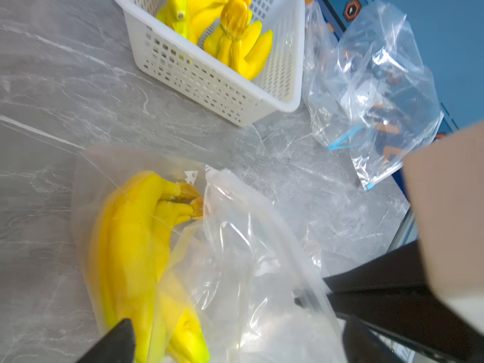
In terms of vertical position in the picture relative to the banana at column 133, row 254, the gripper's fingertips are further down.
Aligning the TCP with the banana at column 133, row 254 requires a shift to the left.
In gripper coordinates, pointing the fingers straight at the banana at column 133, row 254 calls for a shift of 8.5cm to the left and 3.1cm down.
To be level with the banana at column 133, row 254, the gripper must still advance 8.2cm.
